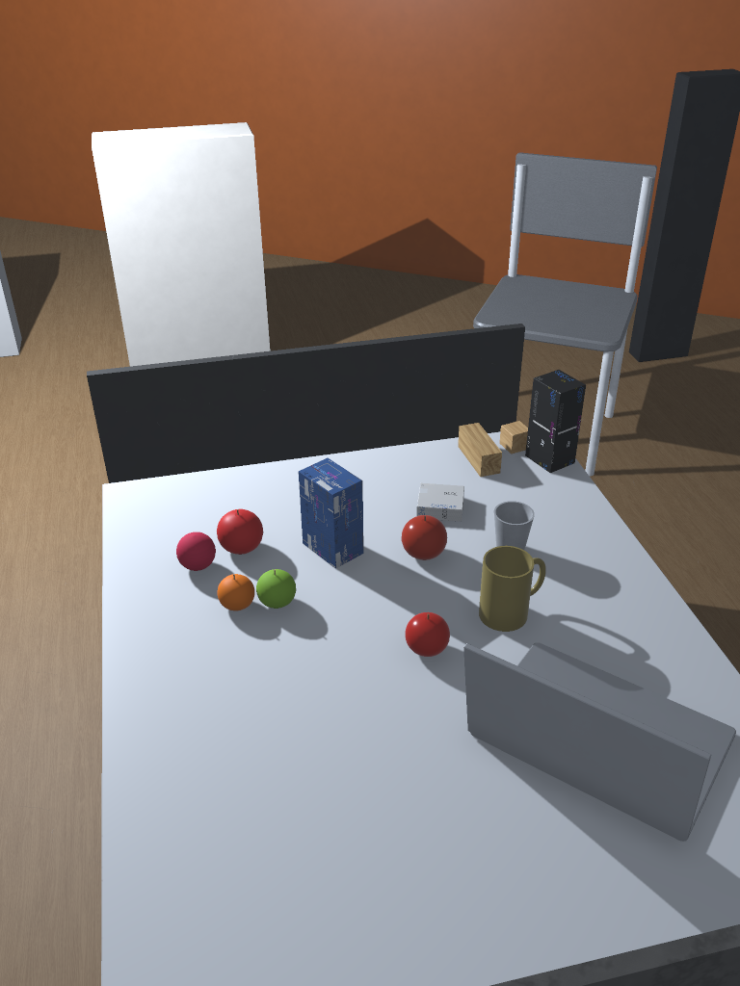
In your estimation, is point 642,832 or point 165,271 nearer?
point 642,832

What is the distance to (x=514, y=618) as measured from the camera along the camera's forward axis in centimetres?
145.9

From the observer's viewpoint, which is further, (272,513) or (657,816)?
(272,513)

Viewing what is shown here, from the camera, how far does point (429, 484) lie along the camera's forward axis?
1758mm

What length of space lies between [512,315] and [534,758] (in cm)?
181.9

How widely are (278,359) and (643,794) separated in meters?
1.194

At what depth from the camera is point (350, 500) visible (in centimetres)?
154.5

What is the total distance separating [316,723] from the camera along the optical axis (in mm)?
1323

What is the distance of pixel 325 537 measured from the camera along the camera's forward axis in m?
1.586

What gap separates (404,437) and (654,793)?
1189 mm

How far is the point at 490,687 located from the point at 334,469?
523mm

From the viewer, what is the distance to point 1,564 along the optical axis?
258.3cm

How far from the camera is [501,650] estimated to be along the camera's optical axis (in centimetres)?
143.9

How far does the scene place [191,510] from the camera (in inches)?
68.61

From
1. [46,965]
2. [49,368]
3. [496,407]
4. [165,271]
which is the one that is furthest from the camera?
[49,368]

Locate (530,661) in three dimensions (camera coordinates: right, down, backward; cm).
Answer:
(24.3, 25.4, -140.3)

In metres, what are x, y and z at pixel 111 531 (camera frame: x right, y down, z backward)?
(-0.471, 0.071, -1.691)
